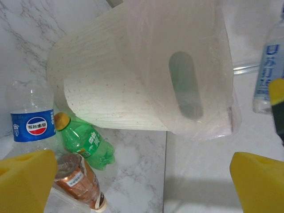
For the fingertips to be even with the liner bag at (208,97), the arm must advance 9.8 cm.
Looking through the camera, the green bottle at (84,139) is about 32.5 cm away.
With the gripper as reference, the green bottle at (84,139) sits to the left.
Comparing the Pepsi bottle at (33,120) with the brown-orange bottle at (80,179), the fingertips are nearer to the Pepsi bottle.
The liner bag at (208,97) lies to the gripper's right.
